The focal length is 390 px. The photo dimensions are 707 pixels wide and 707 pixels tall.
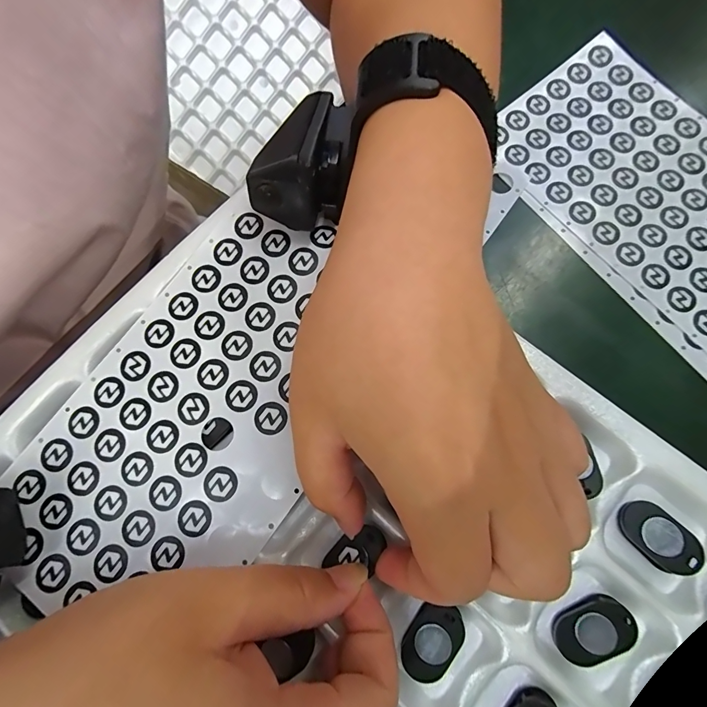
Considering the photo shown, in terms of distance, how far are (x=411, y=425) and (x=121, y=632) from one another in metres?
0.09

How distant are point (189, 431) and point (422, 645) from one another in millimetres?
126

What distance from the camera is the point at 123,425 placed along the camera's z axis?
0.17 m

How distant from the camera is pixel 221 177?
0.71 meters

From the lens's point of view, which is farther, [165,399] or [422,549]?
[165,399]

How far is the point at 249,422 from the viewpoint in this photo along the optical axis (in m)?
0.17

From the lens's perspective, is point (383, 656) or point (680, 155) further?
point (680, 155)

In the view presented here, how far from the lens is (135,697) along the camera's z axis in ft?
0.29

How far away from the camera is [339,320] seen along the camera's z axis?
0.382 feet

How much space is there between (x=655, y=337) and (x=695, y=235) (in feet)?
0.20

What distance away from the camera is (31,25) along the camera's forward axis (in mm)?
134

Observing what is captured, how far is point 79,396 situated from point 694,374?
290 millimetres

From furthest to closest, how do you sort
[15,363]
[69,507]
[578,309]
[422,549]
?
1. [15,363]
2. [578,309]
3. [69,507]
4. [422,549]

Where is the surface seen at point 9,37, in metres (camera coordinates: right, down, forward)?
(-0.114, -0.104, 0.131)

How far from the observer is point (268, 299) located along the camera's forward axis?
183 mm

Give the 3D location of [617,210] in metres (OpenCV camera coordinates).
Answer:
(0.143, -0.078, 0.218)

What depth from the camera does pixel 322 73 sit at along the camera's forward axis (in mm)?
699

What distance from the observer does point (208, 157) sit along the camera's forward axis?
2.287 ft

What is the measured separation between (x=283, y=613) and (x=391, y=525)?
0.05 meters

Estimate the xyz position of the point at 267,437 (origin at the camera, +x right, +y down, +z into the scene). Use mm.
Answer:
(-37, 36, 166)

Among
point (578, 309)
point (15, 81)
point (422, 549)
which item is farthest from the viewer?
point (578, 309)

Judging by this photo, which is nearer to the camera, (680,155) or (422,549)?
(422,549)

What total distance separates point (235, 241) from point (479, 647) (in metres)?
0.20
